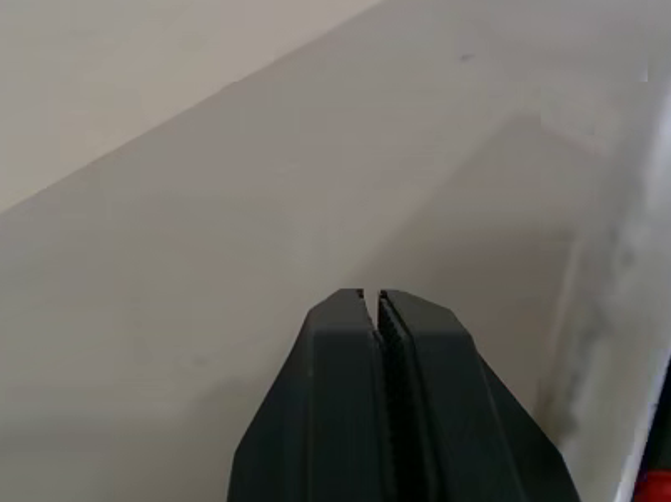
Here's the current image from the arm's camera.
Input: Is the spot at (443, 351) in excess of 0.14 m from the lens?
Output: no
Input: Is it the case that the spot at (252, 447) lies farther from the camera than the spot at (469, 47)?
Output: no
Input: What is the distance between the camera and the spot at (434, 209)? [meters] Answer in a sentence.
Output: The spot at (434, 209) lies at roughly 0.221 m from the camera.
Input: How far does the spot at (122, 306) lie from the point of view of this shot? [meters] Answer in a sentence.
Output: The distance between the camera and the spot at (122, 306) comes out to 0.176 m.
